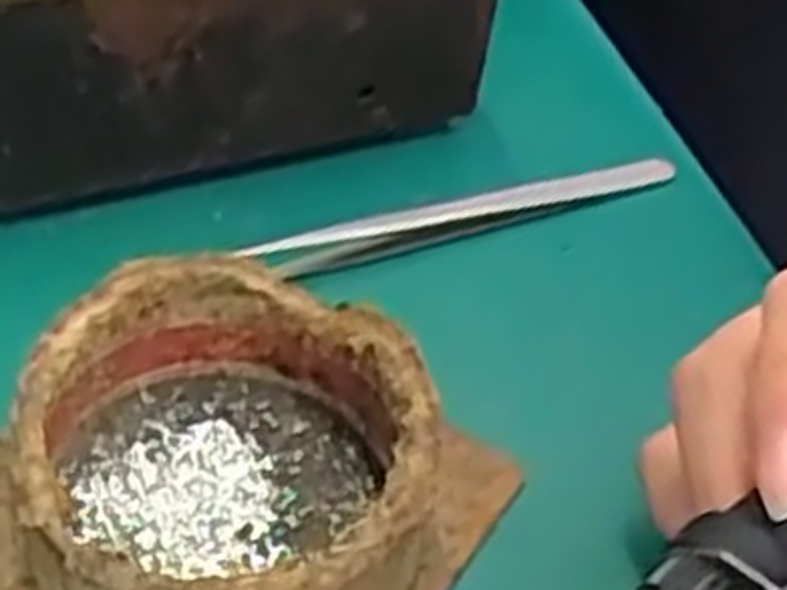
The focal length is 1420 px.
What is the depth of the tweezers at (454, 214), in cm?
36.0
